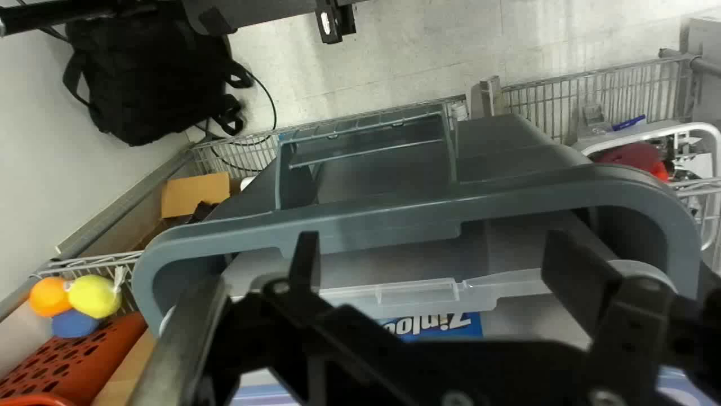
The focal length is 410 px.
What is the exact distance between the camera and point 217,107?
115.9 centimetres

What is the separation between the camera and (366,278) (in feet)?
1.07

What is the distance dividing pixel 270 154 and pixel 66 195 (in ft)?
1.86

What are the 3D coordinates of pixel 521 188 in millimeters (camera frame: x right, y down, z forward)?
(99, -9, 253)

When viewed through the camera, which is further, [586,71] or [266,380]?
[586,71]

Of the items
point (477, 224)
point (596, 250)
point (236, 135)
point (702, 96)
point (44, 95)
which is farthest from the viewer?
point (236, 135)

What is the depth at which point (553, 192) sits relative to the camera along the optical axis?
248 millimetres

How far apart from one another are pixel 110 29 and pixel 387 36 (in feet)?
2.09

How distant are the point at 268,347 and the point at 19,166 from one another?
0.91 meters

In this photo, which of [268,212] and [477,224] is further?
[477,224]

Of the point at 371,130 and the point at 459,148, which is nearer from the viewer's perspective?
the point at 371,130

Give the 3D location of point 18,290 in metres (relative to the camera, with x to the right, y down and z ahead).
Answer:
(-0.601, 0.153, 0.730)

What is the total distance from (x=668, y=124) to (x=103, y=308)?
1.18 metres

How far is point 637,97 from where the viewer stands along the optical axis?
1013 millimetres

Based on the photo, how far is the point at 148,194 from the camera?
1.05m

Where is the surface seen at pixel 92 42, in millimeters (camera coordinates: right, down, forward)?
(-550, -332, 852)

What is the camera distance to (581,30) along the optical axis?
101.3 centimetres

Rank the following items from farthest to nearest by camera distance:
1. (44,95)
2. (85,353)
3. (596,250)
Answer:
(44,95)
(85,353)
(596,250)

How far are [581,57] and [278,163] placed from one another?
100.0 centimetres

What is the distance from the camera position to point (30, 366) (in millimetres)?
664

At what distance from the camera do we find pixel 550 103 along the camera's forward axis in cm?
105.4

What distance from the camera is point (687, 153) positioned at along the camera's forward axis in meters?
0.90

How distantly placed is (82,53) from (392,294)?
913mm
